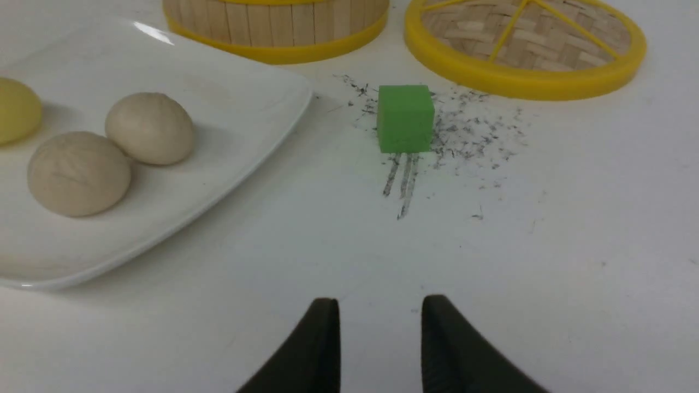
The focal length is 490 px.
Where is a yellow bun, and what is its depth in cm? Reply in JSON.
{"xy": [20, 102], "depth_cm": 32.6}
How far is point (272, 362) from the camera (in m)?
0.086
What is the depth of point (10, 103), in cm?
32.0
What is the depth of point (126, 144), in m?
0.299
